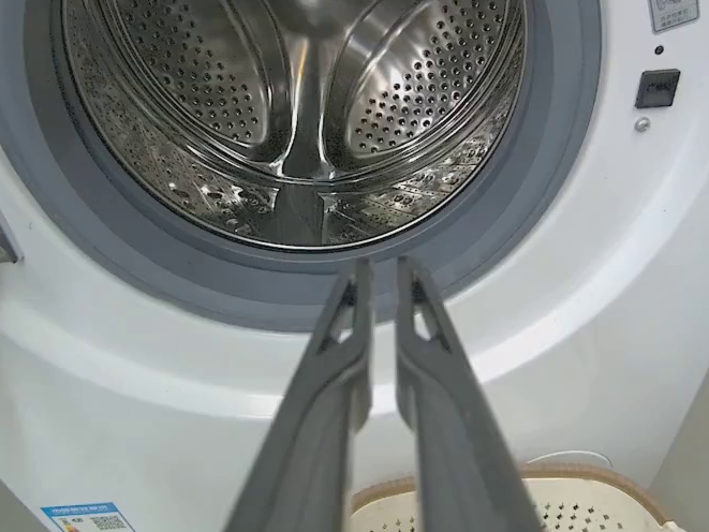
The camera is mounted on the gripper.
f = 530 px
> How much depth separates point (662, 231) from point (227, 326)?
6.7 centimeters
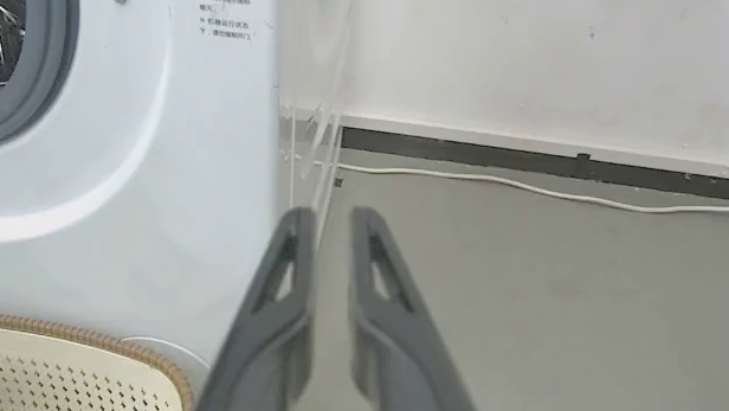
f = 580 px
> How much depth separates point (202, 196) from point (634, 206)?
57.3 centimeters
